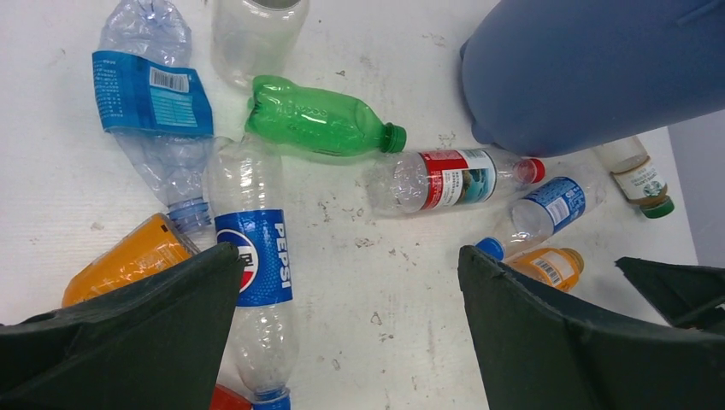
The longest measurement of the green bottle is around 15.8 cm.
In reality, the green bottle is 5.8 cm wide.
